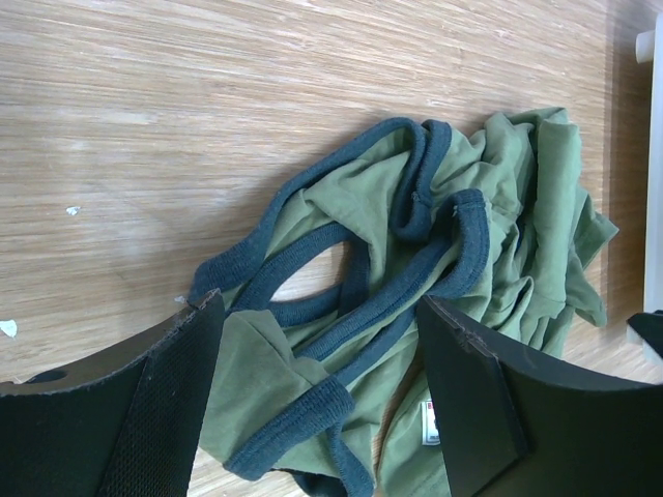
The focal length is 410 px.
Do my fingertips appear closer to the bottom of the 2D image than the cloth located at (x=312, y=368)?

no

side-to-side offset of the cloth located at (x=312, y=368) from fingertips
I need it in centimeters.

0.5 left

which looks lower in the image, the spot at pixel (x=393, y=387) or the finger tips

the spot at pixel (x=393, y=387)

